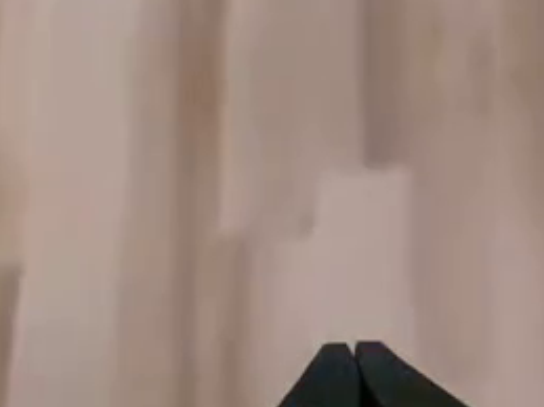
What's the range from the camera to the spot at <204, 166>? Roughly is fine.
That's 33 cm.
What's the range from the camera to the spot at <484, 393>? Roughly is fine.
That's 28 cm.
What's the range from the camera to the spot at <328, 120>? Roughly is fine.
That's 33 cm.
